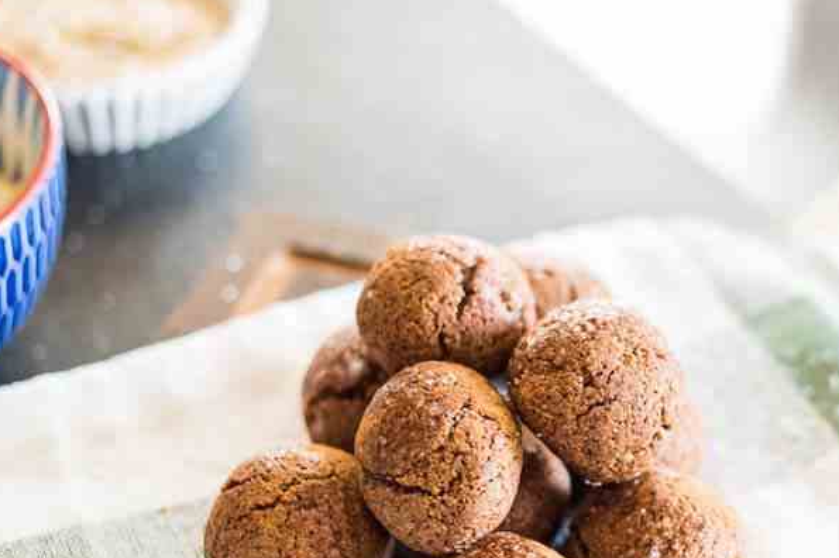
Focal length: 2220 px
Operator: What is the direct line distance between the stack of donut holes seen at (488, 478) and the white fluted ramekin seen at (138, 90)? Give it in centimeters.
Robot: 19.2 centimeters
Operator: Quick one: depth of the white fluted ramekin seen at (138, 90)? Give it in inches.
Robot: 22.3 inches
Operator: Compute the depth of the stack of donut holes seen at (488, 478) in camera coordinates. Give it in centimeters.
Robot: 42.2 centimeters
